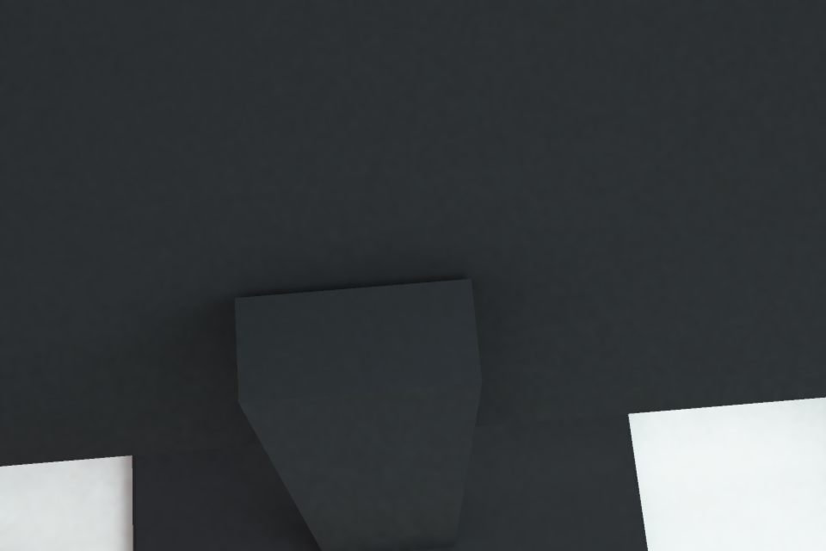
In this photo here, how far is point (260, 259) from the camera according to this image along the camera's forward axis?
27.4cm

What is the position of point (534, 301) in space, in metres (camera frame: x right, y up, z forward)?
(0.031, -0.007, 0.318)

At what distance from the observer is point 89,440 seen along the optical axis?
41.6 cm

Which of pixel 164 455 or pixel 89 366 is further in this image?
pixel 164 455

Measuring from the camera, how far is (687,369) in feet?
1.294

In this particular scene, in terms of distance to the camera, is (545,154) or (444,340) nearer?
(545,154)

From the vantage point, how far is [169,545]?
0.540m

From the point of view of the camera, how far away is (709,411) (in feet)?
1.863

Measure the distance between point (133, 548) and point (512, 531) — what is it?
0.533ft

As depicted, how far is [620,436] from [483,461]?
6.2 cm

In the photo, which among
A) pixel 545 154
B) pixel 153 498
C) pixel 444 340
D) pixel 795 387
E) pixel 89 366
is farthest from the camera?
pixel 153 498

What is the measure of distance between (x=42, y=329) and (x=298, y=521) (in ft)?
0.844

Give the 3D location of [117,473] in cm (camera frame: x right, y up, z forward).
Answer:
(-13.1, -8.8, 56.0)

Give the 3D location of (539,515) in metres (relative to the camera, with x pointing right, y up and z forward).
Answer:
(0.055, -0.103, 0.543)

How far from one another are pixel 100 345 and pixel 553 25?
6.85 inches

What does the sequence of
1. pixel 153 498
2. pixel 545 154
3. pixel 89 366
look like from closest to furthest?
pixel 545 154 → pixel 89 366 → pixel 153 498

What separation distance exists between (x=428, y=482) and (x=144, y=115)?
0.212 m

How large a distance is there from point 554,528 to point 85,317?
29.5cm

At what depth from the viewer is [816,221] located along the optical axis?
0.921ft

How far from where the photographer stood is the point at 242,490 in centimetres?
54.7

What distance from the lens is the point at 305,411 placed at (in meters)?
0.295

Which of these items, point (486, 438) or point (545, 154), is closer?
point (545, 154)

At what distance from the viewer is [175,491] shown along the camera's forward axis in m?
0.547
